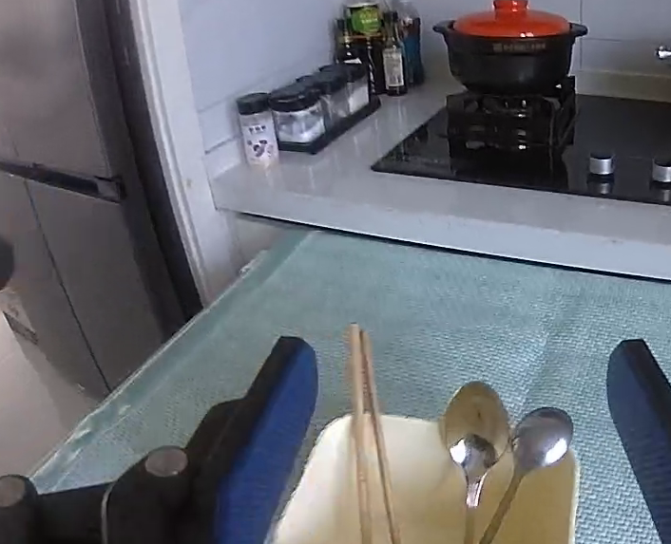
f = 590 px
camera-to-pixel <583, 219> distance ... 65.6 cm.
depth reading for pixel <112, 348> ... 136.7 cm.
pixel <311, 39> z-depth ... 106.7 cm.
depth reading for pixel <231, 170> ... 93.6 cm.
pixel <191, 387> compared to pixel <49, 353>, nearer ... Pixel <191, 387>.
pixel <544, 239> camera range ... 65.9 cm.
